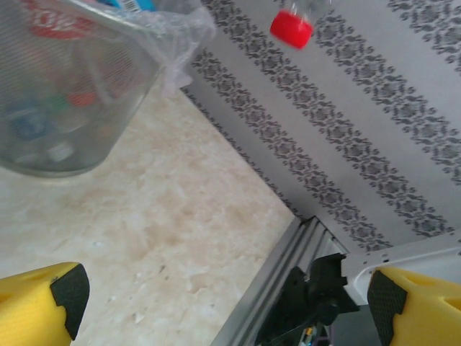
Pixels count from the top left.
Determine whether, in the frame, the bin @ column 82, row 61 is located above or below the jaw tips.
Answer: In the frame, the bin @ column 82, row 61 is above the jaw tips.
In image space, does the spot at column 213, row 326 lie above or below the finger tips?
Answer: In the image, the spot at column 213, row 326 is below the finger tips.
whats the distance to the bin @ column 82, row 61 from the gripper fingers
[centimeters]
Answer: The bin @ column 82, row 61 is 27 centimeters away.
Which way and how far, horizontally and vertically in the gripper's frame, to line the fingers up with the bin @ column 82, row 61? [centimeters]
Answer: You'd move 14 centimeters to the left and 5 centimeters up.
